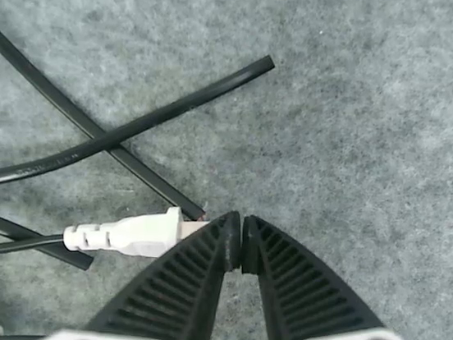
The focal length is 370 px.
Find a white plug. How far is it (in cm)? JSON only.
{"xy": [123, 235], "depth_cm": 12.3}
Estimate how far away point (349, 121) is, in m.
0.146
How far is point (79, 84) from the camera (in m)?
0.140
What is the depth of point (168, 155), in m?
0.142
